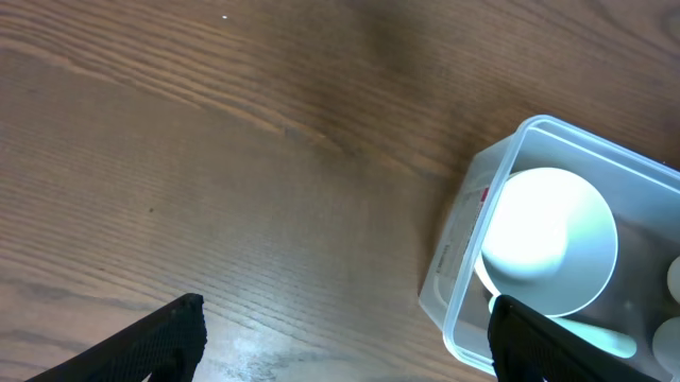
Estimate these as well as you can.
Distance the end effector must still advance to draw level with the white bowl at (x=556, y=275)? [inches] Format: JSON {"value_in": 7.2}
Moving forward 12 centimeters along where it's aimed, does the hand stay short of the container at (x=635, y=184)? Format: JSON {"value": true}
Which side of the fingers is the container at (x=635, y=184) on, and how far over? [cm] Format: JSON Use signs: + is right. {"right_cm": 25.2}
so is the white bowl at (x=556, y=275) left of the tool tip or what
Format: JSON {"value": false}
